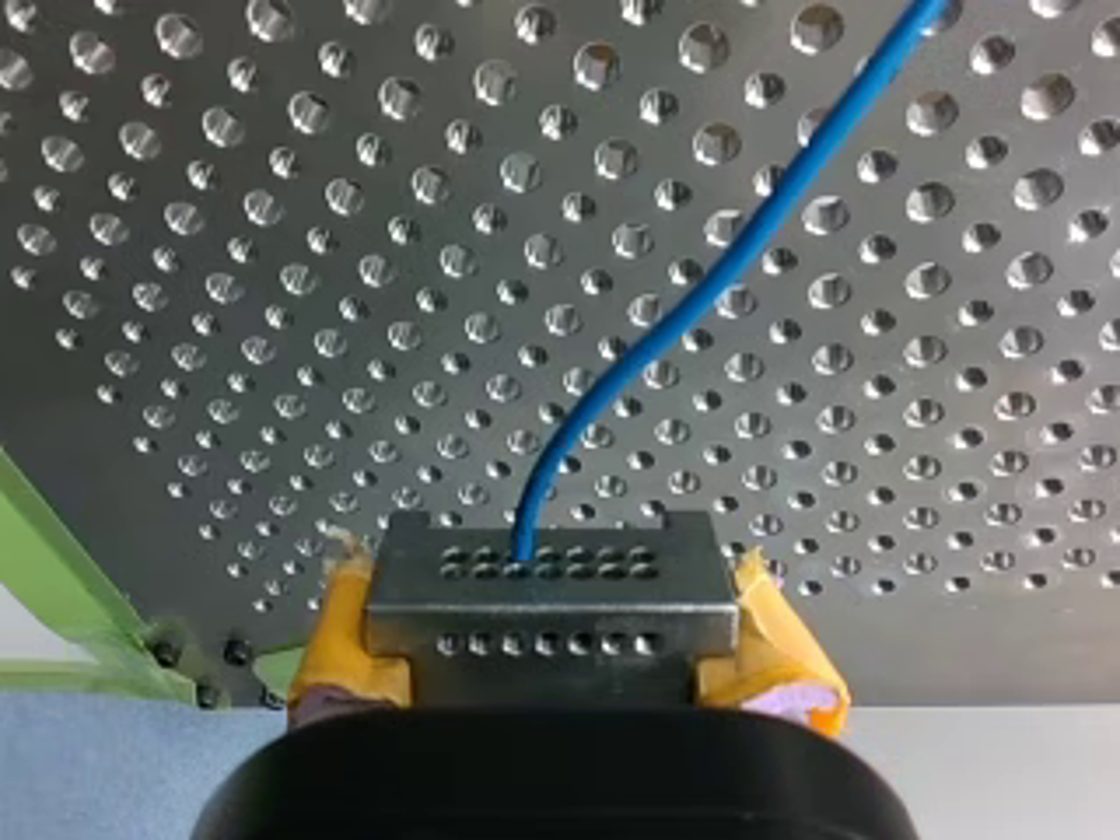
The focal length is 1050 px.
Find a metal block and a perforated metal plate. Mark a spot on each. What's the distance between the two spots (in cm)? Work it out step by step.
Metal block: pixel (572, 628), depth ~ 11.6 cm
Perforated metal plate: pixel (274, 236), depth ~ 24.4 cm
Gap across the image ~ 9.4 cm
Depth gap = 24.4 - 11.6 = 12.8 cm
Distance = sqrt(gap across the image**2 + depth gap**2) = sqrt(9.4**2 + 12.8**2) = 15.9 cm
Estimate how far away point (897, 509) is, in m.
0.29
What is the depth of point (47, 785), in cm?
50.8
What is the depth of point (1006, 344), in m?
0.24
